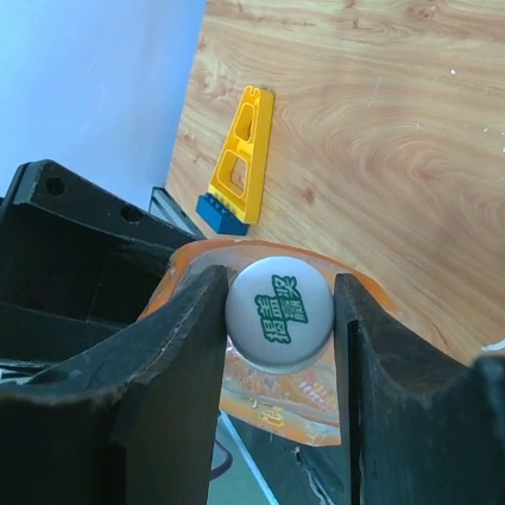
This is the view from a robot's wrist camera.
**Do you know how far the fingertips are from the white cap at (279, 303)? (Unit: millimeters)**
about 19 mm

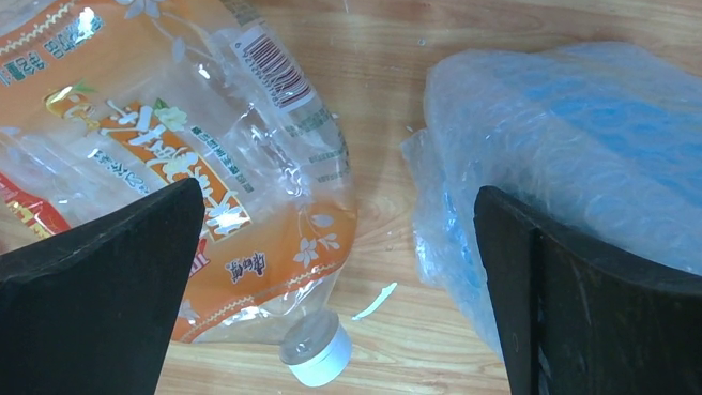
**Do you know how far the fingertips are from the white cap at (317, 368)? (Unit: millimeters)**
about 100 mm

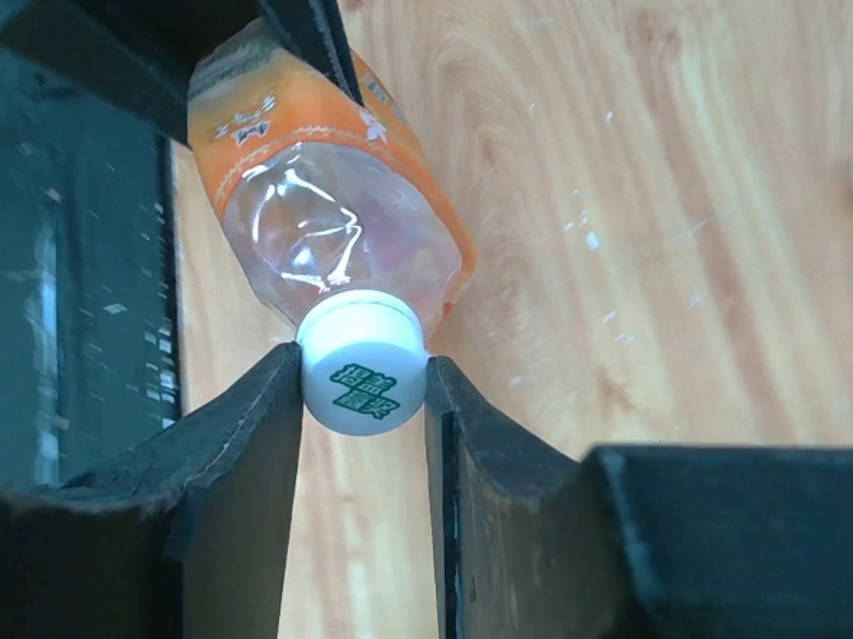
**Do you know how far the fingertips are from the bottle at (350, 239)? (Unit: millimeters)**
about 31 mm

